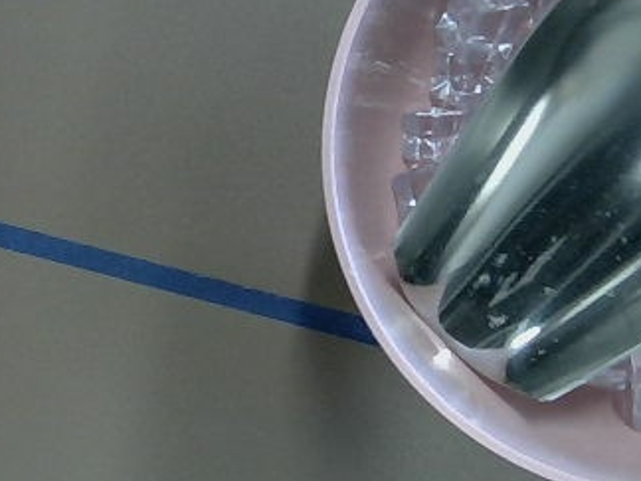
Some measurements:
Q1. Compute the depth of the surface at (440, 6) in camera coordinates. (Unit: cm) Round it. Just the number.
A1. 32

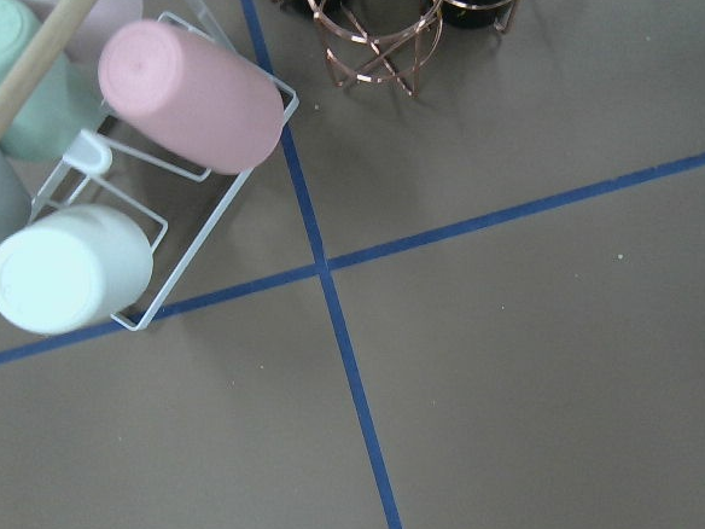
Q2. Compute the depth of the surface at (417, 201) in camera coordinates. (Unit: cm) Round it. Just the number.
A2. 44

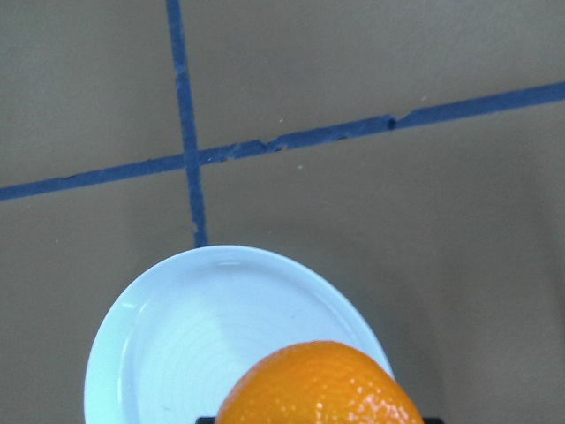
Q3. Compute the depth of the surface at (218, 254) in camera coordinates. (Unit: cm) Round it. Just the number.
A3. 24

